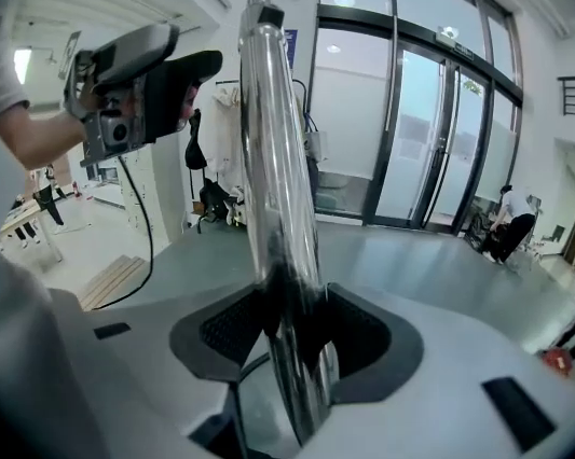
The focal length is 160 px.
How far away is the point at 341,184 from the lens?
2.021 m

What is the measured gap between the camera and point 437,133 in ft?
4.542

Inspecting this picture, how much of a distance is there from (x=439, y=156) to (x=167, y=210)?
11.952 feet

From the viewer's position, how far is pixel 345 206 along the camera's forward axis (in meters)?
2.172

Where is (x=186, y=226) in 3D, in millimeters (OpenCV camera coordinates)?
(-1501, -7, 2229)

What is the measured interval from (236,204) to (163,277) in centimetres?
95.6

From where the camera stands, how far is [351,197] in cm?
209.1

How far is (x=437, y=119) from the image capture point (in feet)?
4.240

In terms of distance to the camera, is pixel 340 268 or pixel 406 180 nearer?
pixel 340 268

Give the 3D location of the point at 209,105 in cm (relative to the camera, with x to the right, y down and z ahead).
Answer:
(-72.6, -109.6, 114.2)

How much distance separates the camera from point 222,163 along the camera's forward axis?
150.5 cm

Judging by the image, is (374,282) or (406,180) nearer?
(374,282)

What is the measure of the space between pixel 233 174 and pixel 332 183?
4.094 ft

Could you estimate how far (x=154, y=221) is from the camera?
1.793 meters

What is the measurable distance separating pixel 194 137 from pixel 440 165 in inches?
119.66

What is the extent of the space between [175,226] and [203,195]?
2.711ft

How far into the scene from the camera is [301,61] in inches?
42.90

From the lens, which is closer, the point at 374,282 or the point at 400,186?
the point at 374,282

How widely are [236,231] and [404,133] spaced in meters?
2.378

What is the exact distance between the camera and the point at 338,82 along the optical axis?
134.9cm

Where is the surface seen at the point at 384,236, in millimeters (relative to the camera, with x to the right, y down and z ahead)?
(1275, 121, 1959)
